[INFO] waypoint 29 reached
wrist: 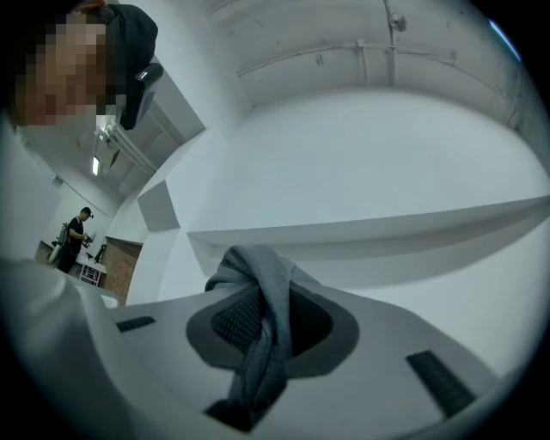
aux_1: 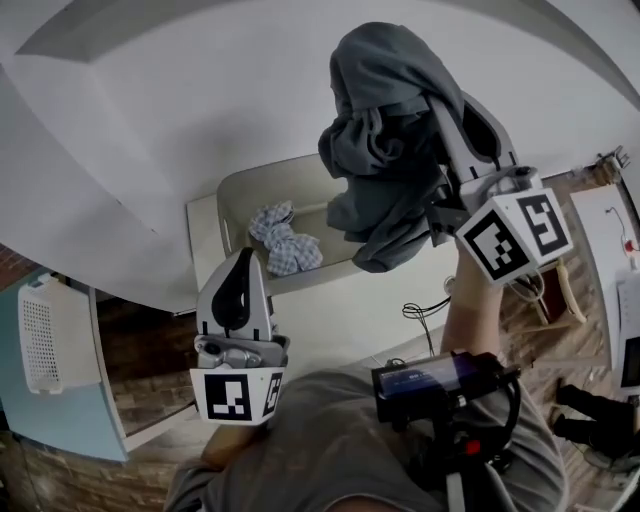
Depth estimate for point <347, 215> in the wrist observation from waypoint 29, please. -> 27.8 cm
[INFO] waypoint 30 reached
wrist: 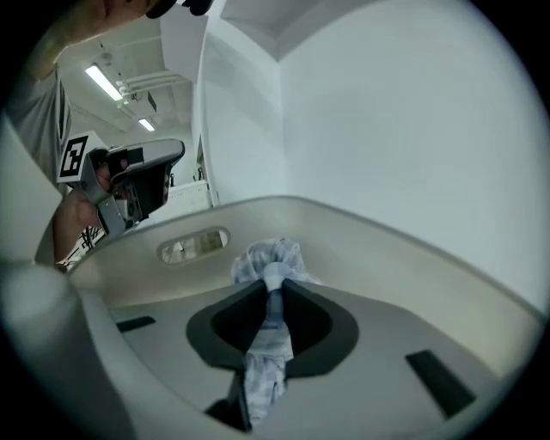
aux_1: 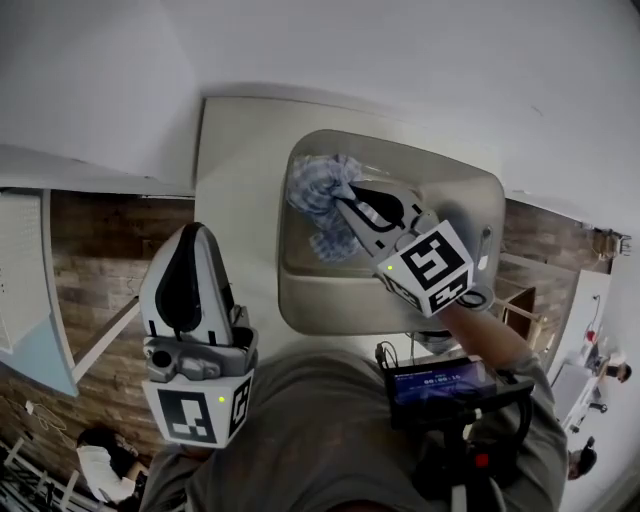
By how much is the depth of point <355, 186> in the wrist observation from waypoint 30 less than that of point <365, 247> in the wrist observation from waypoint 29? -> 15.5 cm
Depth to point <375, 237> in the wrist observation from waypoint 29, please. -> 33.5 cm
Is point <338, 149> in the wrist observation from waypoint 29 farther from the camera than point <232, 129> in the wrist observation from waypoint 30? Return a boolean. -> true
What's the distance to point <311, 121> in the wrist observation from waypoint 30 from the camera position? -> 22.9 cm
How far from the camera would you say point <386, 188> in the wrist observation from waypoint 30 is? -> 15.7 cm
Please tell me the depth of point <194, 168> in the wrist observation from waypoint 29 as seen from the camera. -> 52.0 cm
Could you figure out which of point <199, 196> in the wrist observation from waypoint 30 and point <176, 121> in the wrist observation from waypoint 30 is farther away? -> point <176, 121> in the wrist observation from waypoint 30
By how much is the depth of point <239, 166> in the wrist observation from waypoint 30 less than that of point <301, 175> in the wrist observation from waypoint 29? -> 11.1 cm
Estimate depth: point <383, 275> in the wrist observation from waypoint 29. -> 29.7 cm
